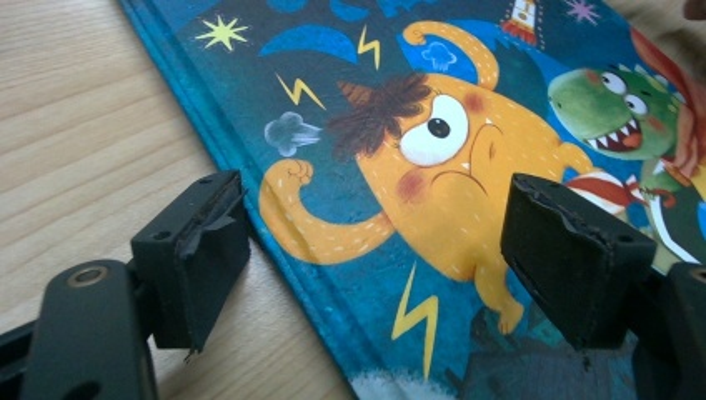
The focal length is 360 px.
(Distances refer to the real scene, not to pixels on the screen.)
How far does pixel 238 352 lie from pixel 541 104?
143 millimetres

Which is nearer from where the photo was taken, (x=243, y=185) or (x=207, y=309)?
(x=207, y=309)

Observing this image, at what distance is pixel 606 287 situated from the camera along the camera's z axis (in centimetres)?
6.6

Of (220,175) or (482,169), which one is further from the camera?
(482,169)

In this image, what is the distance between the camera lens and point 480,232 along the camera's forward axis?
0.107m

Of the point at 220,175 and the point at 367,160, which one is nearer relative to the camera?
the point at 220,175

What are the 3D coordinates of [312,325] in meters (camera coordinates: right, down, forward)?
(-0.011, 0.034, 0.098)

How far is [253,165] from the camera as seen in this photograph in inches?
3.98

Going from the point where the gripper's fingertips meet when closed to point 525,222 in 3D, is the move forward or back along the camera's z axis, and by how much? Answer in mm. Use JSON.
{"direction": "back", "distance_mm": 25}

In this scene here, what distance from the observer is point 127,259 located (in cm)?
9.7

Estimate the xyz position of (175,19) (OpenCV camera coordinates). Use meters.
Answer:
(-0.065, -0.066, 0.131)

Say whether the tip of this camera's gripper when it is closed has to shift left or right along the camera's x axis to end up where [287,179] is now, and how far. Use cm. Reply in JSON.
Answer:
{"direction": "left", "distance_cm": 2.8}

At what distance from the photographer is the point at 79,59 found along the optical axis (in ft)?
0.399

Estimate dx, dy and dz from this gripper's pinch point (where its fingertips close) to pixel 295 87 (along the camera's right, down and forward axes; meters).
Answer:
(-0.029, -0.039, 0.009)

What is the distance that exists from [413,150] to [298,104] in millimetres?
39

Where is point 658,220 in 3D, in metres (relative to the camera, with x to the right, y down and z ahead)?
(0.113, 0.008, 0.133)

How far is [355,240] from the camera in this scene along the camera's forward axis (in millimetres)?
97

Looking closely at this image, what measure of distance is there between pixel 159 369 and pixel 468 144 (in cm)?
11.1

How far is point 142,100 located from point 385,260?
0.314 feet

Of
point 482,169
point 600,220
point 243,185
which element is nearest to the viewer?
point 600,220

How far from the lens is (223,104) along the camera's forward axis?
116 mm

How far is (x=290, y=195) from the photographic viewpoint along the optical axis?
0.099m

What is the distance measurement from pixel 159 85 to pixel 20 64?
0.137ft

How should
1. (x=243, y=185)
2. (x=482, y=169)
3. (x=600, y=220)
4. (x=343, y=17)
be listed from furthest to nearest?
(x=343, y=17) > (x=482, y=169) > (x=243, y=185) > (x=600, y=220)

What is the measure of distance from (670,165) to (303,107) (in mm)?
153

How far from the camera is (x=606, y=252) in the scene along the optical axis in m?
0.065

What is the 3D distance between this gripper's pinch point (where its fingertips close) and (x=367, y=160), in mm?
15
